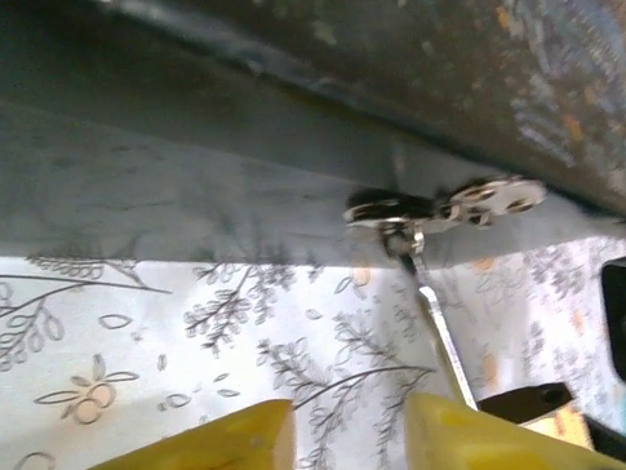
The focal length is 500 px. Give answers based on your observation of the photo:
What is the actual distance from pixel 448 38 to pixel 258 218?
45mm

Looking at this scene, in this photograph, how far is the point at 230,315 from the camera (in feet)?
0.438

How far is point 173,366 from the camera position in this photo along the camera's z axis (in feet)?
0.392

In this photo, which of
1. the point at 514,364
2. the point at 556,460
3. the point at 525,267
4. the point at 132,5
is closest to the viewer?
the point at 132,5

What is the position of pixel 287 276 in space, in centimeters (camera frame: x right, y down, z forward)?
(-0.8, 1.3, 15.1)

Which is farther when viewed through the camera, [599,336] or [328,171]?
[599,336]

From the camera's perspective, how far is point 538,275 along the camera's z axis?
11.52 inches

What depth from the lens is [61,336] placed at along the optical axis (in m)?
0.104

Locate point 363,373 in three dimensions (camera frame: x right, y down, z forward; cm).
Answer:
(1.7, 4.6, 16.5)

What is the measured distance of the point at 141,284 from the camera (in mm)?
118

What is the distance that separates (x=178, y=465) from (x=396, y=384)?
4.56 inches

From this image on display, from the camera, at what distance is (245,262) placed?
13.7 centimetres

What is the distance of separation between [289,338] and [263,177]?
0.082 metres

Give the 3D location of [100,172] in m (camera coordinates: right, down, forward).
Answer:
(-0.027, -0.008, 0.066)

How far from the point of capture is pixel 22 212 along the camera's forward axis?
0.256ft

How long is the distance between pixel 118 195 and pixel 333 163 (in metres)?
0.032

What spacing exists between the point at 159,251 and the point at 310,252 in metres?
0.040

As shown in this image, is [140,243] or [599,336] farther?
[599,336]

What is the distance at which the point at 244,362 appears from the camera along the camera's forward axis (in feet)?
0.438

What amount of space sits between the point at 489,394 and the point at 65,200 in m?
0.201

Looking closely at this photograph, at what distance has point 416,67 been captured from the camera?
63mm

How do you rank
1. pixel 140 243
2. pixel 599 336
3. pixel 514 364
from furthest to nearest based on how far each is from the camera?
pixel 599 336 > pixel 514 364 > pixel 140 243

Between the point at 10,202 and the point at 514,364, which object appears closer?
the point at 10,202
